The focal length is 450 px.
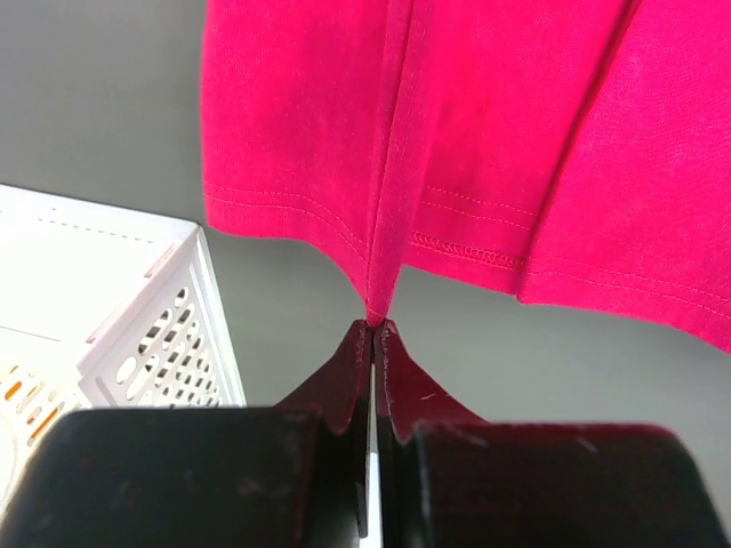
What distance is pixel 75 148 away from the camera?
199mm

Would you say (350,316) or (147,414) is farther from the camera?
(350,316)

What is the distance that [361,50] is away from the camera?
0.13m

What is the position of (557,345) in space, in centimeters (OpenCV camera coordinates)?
(8.8, 3.3, 20.9)

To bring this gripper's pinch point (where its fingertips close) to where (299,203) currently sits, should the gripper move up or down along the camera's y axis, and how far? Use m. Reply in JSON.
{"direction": "up", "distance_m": 0.046}

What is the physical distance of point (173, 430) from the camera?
3.4cm

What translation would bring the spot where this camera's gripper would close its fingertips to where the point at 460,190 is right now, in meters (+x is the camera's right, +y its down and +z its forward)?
(0.031, -0.049, 0.009)

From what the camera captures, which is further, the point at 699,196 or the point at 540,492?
the point at 699,196

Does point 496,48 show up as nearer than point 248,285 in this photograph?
Yes

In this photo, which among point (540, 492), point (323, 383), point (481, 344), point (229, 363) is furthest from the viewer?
point (229, 363)

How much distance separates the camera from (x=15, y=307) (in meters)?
0.17

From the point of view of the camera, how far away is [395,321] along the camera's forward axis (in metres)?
0.22

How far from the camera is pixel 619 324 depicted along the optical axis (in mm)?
192

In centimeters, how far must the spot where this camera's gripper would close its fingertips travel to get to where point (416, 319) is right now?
7.3

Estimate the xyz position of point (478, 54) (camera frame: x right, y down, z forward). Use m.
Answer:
(0.031, -0.065, 0.130)

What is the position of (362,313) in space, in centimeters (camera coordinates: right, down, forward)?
(-0.4, 1.9, 22.5)

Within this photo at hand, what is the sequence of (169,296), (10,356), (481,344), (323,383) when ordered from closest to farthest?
(323,383), (10,356), (169,296), (481,344)

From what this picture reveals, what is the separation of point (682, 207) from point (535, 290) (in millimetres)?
55

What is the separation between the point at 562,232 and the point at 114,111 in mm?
182

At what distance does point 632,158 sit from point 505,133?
0.133 ft

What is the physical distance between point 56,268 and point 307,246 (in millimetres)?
105

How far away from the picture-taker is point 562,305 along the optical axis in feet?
0.58

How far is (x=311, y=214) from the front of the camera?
0.17 meters

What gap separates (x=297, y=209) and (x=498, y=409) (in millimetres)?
165

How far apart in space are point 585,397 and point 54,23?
283mm

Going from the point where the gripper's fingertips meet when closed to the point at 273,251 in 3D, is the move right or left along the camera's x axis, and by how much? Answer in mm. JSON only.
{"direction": "left", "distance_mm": 47}

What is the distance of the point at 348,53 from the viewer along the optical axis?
129mm
